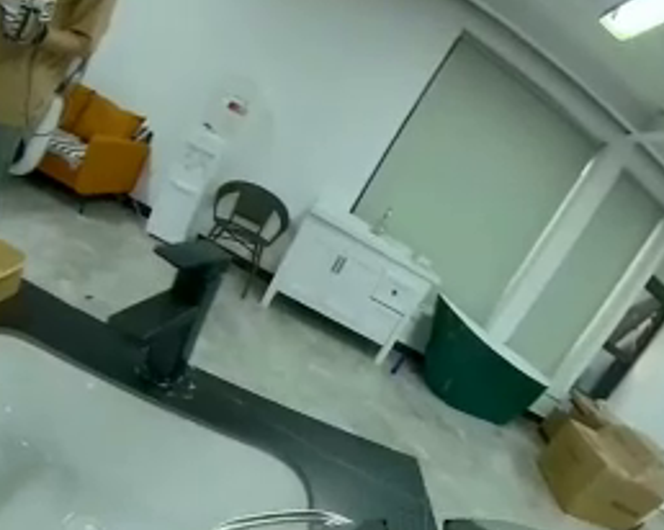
1. depth of pixel [618, 279]
(Unit: m) Number only.
3.13
2. As seen in the photo, which lies farther from the camera: pixel [93, 289] or pixel [155, 405]?
pixel [93, 289]
3. Say the depth of pixel [297, 16]. (Unit: m) Number only.
2.91
4. how much behind pixel [353, 461] is pixel [603, 382]
(Unit: m) Number only.
2.91
5. Depth reading at pixel [490, 502]? (Unit: m) Number only.
1.78
6. Compute the norm of the vector from pixel [618, 279] to pixel [603, 382]. (Unit: m) Number only.
1.22
